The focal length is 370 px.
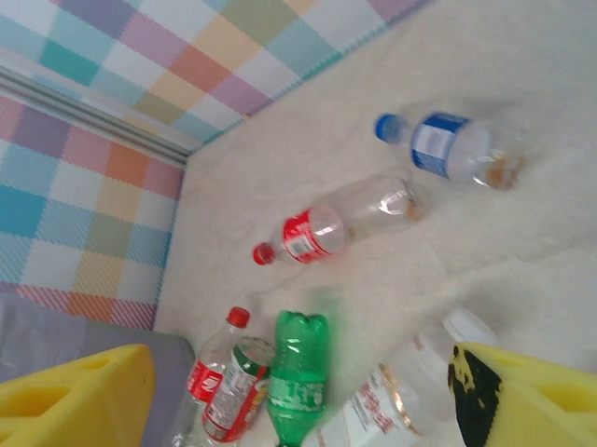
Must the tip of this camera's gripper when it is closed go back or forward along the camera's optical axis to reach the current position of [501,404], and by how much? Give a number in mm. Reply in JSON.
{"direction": "back", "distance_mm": 22}

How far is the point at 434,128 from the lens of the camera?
328 mm

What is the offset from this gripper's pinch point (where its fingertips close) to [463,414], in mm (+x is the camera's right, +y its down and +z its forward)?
(39, 10, -6)

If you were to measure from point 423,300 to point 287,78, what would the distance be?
1.552 ft

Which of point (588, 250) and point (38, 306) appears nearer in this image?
point (588, 250)

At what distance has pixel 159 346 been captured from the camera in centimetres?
58.7

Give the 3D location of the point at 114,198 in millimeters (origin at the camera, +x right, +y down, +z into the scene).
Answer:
(-405, -58, 821)

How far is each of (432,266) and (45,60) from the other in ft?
2.47

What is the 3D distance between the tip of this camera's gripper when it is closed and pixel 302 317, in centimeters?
31.4

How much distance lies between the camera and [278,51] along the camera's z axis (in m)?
0.60

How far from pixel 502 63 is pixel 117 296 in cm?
79.2

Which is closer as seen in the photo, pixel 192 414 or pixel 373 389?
pixel 373 389

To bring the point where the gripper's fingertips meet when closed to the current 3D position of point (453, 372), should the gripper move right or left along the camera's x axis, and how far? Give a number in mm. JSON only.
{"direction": "right", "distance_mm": 39}

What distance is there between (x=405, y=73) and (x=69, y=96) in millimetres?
688

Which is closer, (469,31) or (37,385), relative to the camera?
(37,385)

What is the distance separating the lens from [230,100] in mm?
730

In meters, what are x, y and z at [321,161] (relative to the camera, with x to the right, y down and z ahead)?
(0.039, -0.091, 0.525)

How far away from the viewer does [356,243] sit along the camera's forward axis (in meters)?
0.43

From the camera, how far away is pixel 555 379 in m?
0.07

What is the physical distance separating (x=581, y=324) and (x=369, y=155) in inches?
10.91

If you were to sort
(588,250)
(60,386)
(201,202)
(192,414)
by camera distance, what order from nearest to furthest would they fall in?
(60,386) < (588,250) < (192,414) < (201,202)

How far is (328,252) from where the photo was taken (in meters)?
0.42

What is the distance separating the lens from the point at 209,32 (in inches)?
22.67

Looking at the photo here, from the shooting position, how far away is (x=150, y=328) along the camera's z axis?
0.82 meters

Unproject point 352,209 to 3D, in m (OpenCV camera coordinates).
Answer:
(0.063, -0.017, 0.399)

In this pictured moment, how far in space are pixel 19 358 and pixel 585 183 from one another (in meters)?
0.61

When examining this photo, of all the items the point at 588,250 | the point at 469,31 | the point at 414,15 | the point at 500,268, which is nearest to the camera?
the point at 588,250
